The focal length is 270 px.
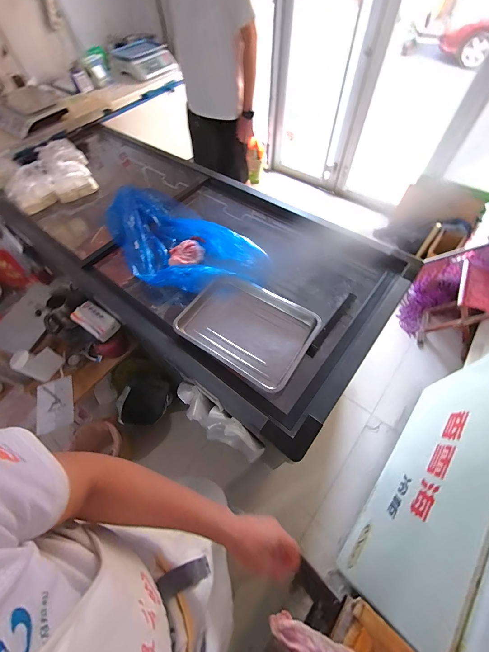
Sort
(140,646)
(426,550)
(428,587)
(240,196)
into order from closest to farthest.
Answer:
(140,646), (428,587), (426,550), (240,196)

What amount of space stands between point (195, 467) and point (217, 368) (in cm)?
85.3

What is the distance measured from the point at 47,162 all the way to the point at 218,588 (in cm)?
187.5

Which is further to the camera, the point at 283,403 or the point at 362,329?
the point at 362,329

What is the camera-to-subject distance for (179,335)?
834 mm

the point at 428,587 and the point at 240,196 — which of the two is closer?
the point at 428,587

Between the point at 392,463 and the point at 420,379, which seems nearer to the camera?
the point at 392,463

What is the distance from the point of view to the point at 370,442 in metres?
1.59

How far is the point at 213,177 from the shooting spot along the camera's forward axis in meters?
1.29

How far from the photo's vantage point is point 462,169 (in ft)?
6.71

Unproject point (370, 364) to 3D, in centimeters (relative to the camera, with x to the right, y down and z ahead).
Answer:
(81.7, 25.1, 176.5)

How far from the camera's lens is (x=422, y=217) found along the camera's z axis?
2267 millimetres

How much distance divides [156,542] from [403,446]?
1.40m

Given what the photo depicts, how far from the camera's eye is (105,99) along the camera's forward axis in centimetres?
181.4

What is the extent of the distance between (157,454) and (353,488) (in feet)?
3.62

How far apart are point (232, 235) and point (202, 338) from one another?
1.416ft

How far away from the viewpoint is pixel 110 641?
24.9 cm

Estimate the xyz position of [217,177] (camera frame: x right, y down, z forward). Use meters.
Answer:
(-0.130, -0.713, 1.284)

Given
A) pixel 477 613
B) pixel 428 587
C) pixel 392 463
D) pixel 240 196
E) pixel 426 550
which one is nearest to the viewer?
pixel 477 613

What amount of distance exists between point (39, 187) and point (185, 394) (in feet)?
3.88

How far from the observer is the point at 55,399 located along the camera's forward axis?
1.12 metres

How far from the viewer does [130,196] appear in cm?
115.8

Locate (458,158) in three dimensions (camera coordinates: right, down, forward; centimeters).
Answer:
(161.3, -126.0, 205.4)
